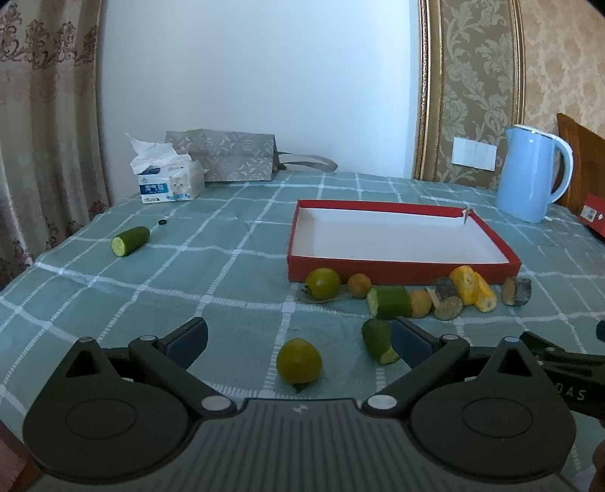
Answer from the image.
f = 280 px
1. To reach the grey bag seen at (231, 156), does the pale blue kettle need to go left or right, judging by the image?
left
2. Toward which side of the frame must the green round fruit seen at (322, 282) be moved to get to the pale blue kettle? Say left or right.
right
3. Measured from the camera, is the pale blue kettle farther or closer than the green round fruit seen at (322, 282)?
farther
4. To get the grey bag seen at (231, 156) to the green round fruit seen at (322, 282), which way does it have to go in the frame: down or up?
down
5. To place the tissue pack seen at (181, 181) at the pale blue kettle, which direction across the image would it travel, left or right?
right
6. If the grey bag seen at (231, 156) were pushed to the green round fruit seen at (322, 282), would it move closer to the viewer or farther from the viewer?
closer
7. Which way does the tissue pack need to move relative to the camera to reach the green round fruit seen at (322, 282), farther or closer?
closer
